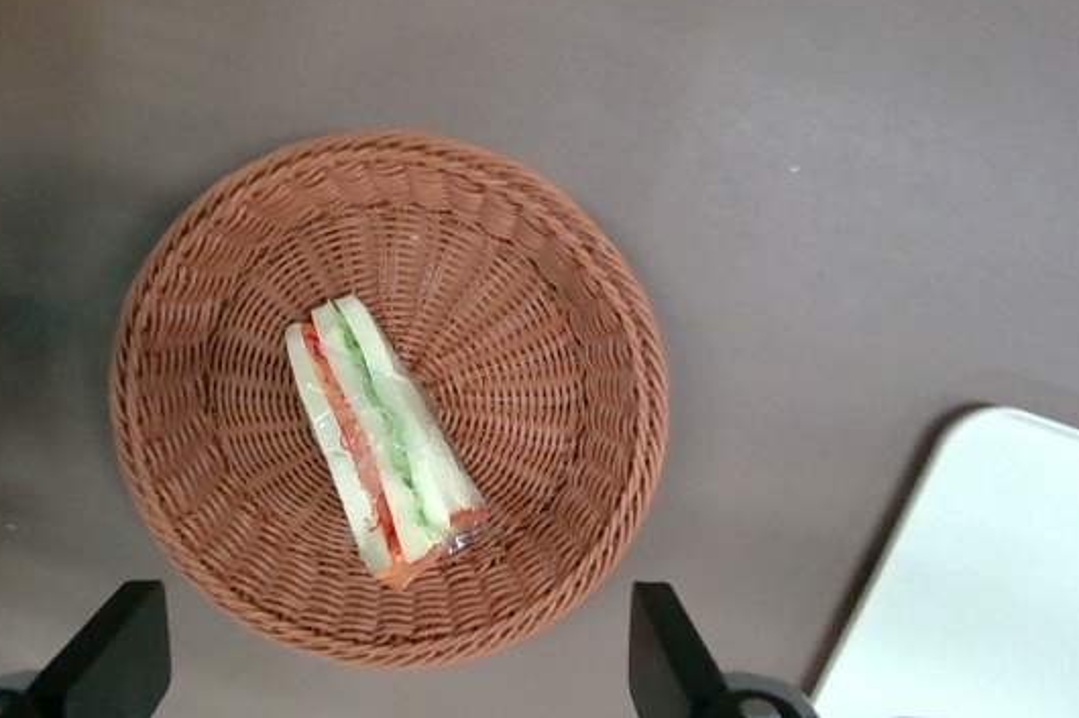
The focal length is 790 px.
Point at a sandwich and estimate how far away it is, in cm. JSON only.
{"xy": [377, 446], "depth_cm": 37.2}
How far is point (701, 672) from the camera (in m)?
0.12
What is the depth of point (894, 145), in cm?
42.7
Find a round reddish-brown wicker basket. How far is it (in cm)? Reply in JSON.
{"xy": [214, 271], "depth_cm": 42.3}
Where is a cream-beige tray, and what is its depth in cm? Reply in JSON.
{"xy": [1006, 617], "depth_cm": 48.1}
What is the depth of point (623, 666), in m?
0.50
